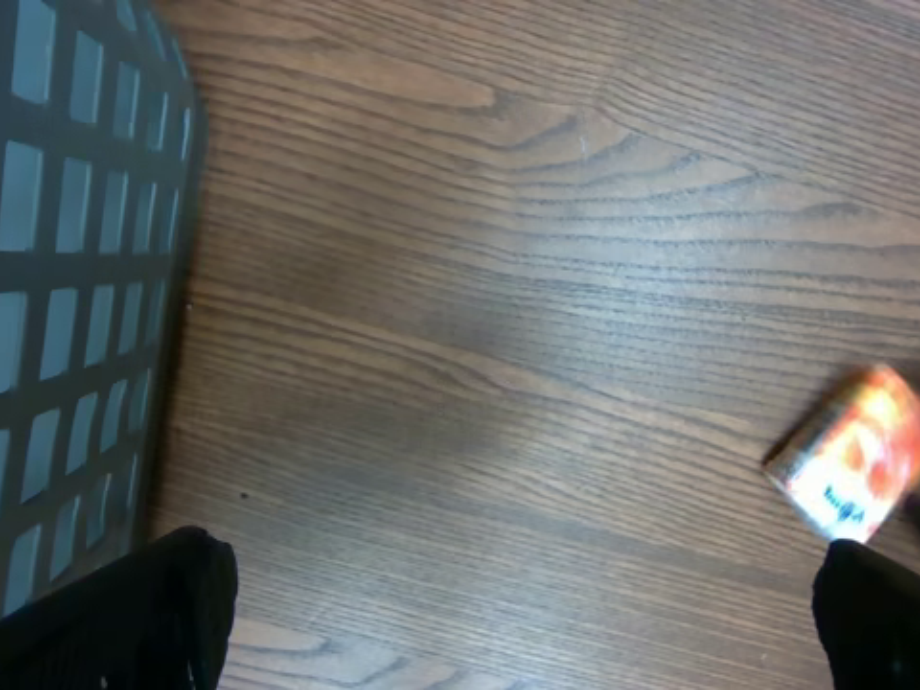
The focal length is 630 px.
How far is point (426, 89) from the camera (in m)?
0.289
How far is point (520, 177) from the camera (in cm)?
29.6
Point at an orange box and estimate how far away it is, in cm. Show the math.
Pixel: (857, 457)
Edges: (805, 513), (917, 394)
Size in the image = sqrt((917 - 805)**2 + (513 - 394)**2) = 163 px
Real size ~ 8.1 cm
Distance = focal length * real size / size in the image = 630 * 8.1 / 163 = 31.3 cm
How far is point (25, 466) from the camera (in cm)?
17.8
